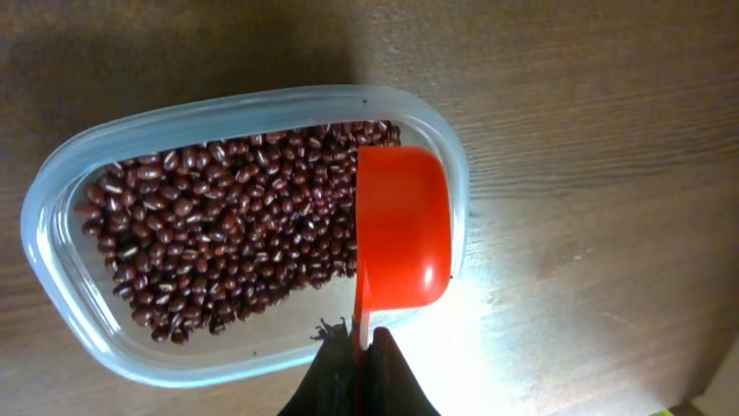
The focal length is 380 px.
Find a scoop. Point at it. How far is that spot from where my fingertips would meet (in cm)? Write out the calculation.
Where the fingertips would meet: pixel (365, 345), depth: about 9.5 cm
Scoop: pixel (404, 218), depth: about 10.9 cm
Forward = object depth - fingertip depth = 10.9 - 9.5 = 1.4 cm
Right of the fingertips: about 1.1 cm
Down from the fingertips: about -3.1 cm
Total distance = sqrt(forward^2 + right^2 + down^2) = sqrt(1.4^2 + 1.1^2 + (-3.1)^2) = 3.6 cm
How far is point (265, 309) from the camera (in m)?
0.19
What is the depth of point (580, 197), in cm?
27.8
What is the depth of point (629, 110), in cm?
25.3
